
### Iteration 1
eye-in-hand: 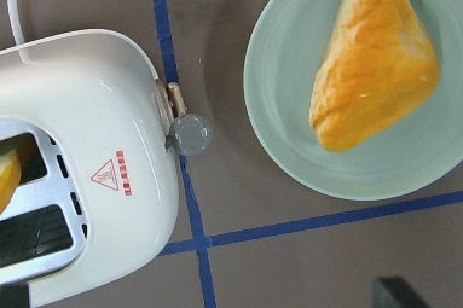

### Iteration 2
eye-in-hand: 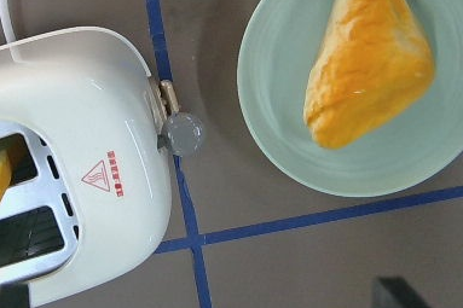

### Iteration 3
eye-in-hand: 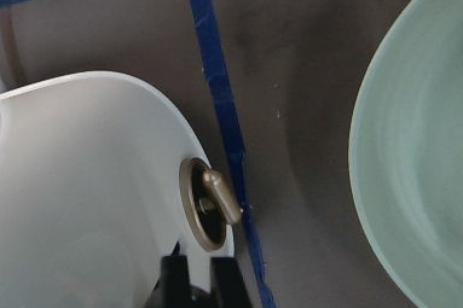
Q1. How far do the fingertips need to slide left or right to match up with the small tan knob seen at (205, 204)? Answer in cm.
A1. Right 0.8 centimeters

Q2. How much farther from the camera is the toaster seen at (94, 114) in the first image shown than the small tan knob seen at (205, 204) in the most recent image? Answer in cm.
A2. 5.5 centimeters

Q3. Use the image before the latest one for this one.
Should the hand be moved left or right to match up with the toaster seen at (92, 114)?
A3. Left

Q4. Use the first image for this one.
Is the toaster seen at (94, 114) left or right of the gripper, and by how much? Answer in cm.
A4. Left 4.4 centimeters

